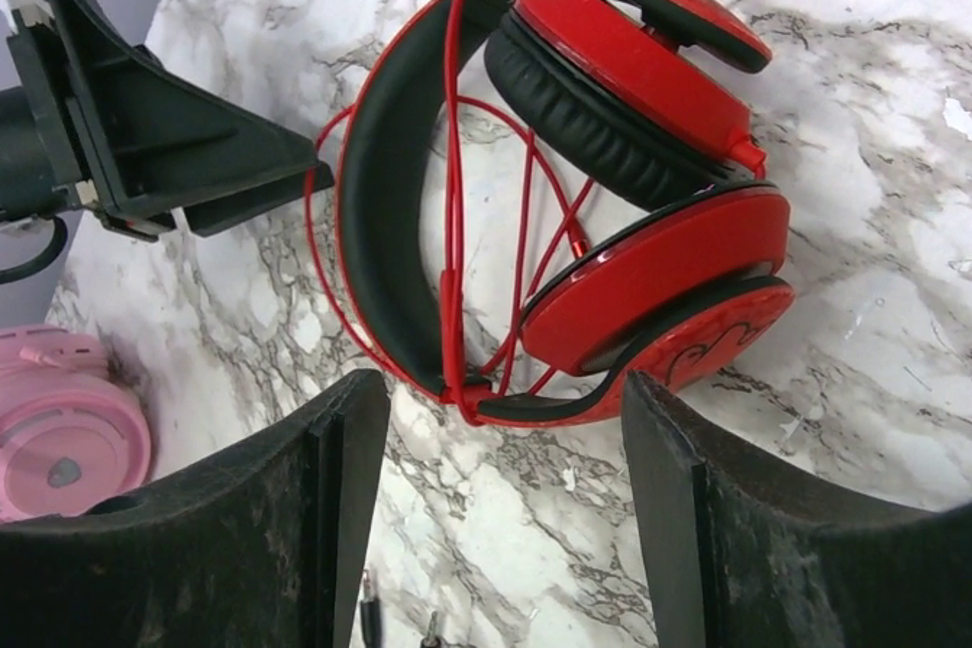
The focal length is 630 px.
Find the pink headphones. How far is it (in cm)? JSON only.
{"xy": [35, 431], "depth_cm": 35.2}
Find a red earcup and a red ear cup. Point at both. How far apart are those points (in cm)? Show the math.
Red earcup: pixel (585, 28), depth ≈ 16.5 cm
Red ear cup: pixel (713, 238), depth ≈ 15.3 cm
Difference in the image plane ≈ 6.4 cm
Depth difference = 16.5 − 15.3 = 1.2 cm
Straight-line distance = √(difference in the image plane² + depth difference²) = √(6.4² + 1.2²) = 6.5 cm
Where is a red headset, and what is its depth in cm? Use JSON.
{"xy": [671, 296], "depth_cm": 15.6}
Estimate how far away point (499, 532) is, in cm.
26.6
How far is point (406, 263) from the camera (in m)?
0.29
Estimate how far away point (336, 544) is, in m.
0.11
